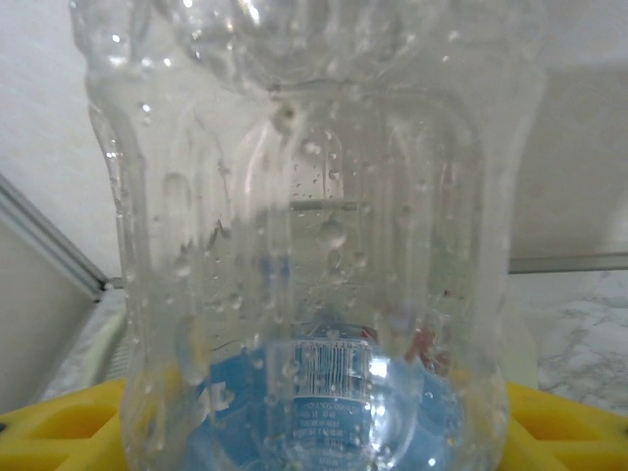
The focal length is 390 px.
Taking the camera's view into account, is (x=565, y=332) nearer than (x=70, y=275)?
Yes

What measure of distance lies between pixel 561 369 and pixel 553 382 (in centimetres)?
2.0

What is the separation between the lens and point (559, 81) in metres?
0.39

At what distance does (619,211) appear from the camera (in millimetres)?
492

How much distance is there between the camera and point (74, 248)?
0.76 metres

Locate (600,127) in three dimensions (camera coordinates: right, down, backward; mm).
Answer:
(310, -121, -414)

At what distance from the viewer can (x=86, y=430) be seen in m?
0.07

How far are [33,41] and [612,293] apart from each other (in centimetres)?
77.1

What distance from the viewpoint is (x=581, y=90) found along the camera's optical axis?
0.39m

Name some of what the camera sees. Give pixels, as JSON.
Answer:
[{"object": "clear bottle", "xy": [314, 245]}]

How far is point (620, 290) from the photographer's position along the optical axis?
49.3cm

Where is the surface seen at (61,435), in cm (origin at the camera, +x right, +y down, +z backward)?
(-4.4, 3.5, -6.7)

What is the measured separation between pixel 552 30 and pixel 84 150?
59.5cm

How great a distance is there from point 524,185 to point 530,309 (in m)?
0.16

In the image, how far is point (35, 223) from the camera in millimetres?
700

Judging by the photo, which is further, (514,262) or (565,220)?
(514,262)

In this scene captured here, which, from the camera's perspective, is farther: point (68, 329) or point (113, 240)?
point (68, 329)

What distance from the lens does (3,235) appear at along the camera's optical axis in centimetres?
67.1
